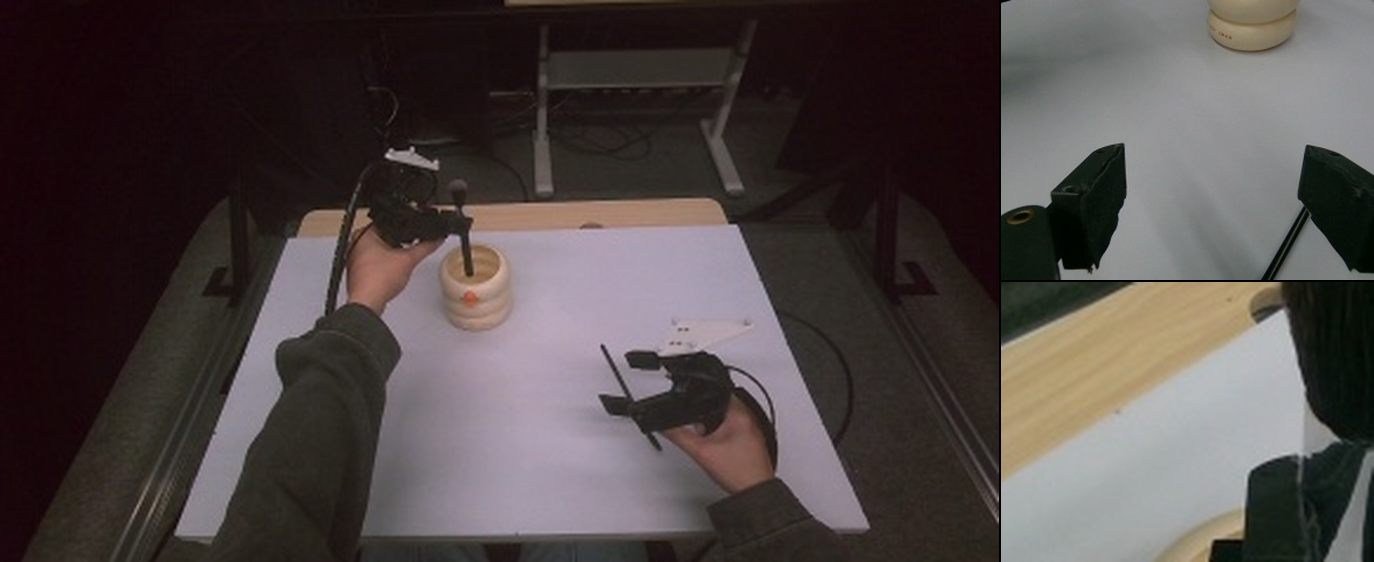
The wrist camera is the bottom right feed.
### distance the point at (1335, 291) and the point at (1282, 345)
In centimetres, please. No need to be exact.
Estimated: 31 cm.

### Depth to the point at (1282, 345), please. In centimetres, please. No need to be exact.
It's about 37 cm away.

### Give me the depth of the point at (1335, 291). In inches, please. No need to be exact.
It's 3 in away.

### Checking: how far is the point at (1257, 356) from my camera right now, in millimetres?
That's 370 mm.

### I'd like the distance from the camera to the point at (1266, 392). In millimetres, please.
Approximately 353 mm.

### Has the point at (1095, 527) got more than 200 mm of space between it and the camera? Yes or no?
yes

